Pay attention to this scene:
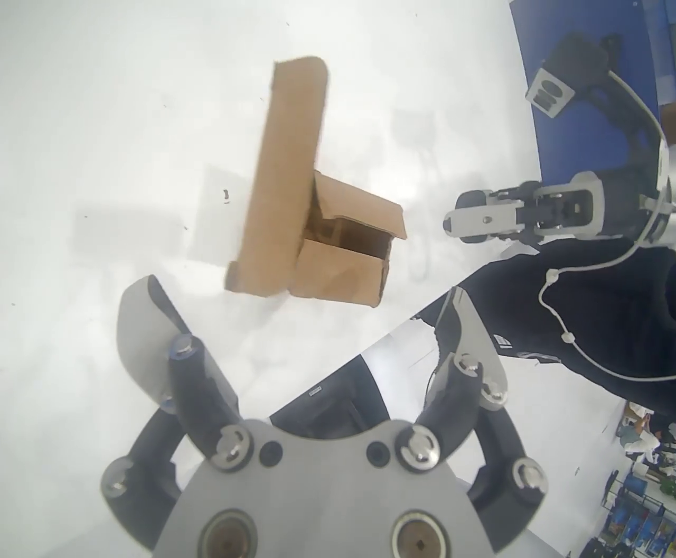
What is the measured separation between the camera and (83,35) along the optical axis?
0.15 m

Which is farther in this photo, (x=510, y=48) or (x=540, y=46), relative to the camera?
(x=540, y=46)

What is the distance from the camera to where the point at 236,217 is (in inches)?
8.65

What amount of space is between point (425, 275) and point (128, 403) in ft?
1.12

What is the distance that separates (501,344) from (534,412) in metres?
2.33

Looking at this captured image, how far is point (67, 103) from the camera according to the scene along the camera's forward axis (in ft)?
0.52

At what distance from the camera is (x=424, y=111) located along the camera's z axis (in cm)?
29.8

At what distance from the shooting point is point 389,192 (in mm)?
289

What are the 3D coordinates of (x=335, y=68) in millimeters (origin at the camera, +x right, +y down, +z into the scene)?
(7, -209, 242)

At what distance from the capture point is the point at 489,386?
78 mm

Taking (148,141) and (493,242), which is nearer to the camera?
(148,141)

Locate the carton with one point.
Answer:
(285, 185)

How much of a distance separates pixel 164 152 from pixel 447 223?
0.739 feet

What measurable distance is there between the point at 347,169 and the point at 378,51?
137mm

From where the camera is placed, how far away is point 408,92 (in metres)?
0.28

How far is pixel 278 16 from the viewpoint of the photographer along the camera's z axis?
21.2cm

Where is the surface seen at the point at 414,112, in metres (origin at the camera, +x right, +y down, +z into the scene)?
(0.103, -0.196, 0.291)

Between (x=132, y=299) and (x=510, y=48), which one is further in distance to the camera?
(x=510, y=48)
